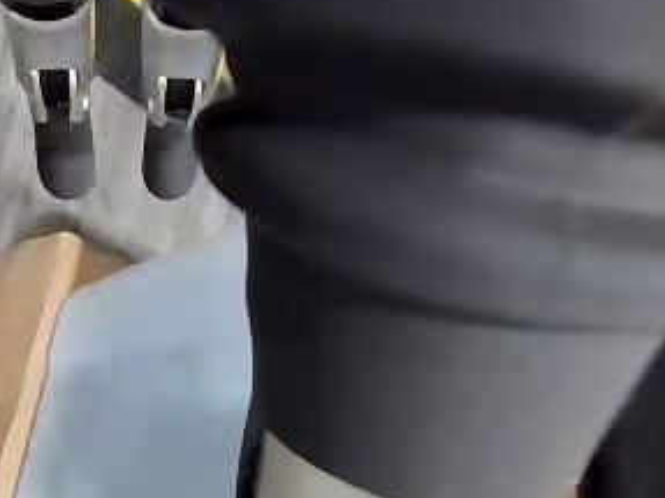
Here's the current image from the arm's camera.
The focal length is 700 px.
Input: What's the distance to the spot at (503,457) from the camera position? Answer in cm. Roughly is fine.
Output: 8 centimeters.
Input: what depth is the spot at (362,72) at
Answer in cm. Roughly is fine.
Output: 6 centimeters.
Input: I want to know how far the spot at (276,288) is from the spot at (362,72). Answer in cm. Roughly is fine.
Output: 3 centimeters.
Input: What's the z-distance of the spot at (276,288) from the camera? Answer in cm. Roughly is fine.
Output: 8 centimeters.
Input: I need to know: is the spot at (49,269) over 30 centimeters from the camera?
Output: Yes.
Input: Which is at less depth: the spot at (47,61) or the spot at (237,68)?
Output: The spot at (237,68).
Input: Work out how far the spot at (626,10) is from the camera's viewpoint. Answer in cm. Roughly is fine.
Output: 6 centimeters.
